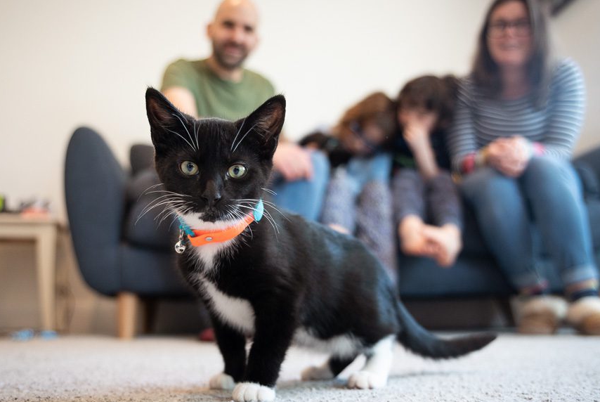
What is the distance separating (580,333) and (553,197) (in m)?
0.45

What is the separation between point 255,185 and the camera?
707mm

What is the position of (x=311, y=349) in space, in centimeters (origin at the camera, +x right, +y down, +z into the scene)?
(2, 26, 84)

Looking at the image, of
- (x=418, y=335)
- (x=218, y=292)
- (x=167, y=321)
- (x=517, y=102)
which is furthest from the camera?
(x=167, y=321)

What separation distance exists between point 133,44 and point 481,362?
7.51 feet

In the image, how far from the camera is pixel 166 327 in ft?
7.60

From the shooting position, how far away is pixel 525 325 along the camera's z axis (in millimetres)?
1649

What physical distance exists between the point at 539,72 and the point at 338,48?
127cm

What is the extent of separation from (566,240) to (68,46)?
7.98 feet

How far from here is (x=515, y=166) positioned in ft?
5.43

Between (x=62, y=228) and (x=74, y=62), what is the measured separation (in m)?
0.90

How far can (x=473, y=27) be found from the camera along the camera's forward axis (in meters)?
3.01

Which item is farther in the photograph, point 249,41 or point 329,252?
point 249,41

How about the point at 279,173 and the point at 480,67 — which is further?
the point at 480,67

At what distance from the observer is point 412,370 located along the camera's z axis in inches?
39.4

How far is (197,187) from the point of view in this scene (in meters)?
0.66

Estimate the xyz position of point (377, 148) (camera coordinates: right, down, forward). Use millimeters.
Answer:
(310, -210, 1891)

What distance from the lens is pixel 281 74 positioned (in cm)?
279

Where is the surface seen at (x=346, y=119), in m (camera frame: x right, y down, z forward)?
(0.19, -0.34, 1.97)

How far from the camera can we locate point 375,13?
293 cm

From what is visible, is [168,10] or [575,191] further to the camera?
[168,10]

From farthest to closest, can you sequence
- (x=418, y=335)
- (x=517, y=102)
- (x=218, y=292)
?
(x=517, y=102) → (x=418, y=335) → (x=218, y=292)

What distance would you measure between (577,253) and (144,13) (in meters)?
2.32
